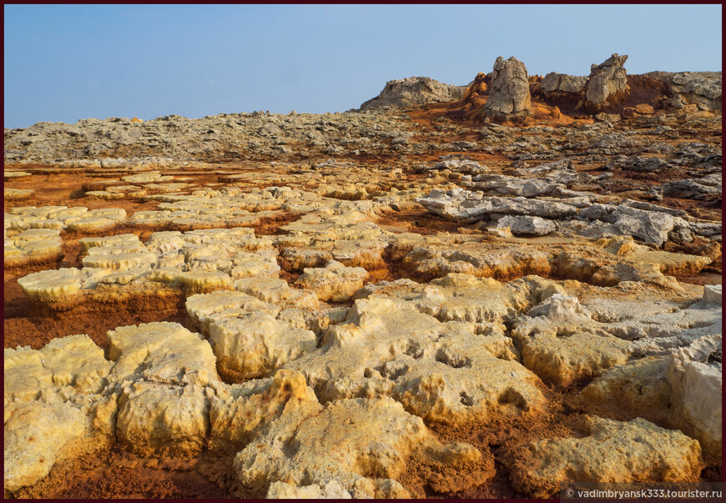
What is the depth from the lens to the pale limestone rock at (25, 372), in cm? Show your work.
Edges: (26, 346), (26, 403)
True size parallel to the image plane ~ 32.5 cm
Size in the image = 403 - 346 = 57 px
Focal length ~ 420 px
Depth = focal length * true size / size in the image = 420 * 32.5 / 57 = 239.5 cm
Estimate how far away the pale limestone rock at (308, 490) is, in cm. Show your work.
Edges: (267, 491), (348, 491)
True size parallel to the image plane ~ 32.0 cm
Size in the image = 348 - 267 = 81 px
Depth = focal length * true size / size in the image = 420 * 32.0 / 81 = 165.9 cm
